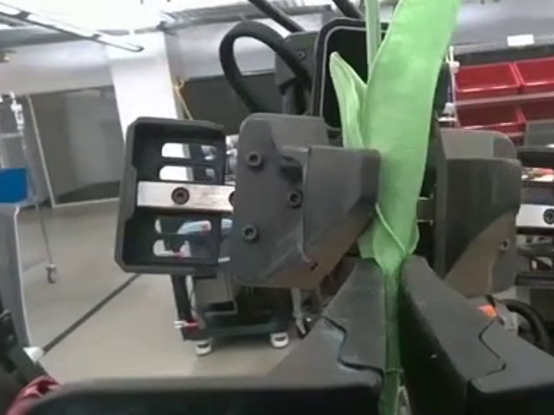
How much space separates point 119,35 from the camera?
16.754ft

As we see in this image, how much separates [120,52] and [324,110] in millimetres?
5408

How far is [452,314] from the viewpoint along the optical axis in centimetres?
7.4

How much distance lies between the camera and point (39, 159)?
5.20m

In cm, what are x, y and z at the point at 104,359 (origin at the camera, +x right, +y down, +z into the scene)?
(-98.0, 88.0, 289.9)

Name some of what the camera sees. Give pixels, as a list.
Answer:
- thin stem (388, 315)

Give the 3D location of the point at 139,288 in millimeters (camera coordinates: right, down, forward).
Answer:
(-1098, 660, 4039)

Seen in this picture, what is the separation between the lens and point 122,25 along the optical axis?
5.03 metres

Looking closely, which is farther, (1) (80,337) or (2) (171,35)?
(2) (171,35)

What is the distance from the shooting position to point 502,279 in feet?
0.51

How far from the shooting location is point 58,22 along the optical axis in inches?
187.95

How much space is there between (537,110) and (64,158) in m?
4.69

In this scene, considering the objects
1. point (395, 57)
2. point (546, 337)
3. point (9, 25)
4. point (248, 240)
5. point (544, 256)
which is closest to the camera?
point (395, 57)

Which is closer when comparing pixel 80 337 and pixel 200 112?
pixel 80 337

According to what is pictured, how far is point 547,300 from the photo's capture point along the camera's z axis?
1983 millimetres

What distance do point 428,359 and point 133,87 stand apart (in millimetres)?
5507

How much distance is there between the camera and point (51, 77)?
505.7cm

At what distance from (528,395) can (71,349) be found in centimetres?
342.5
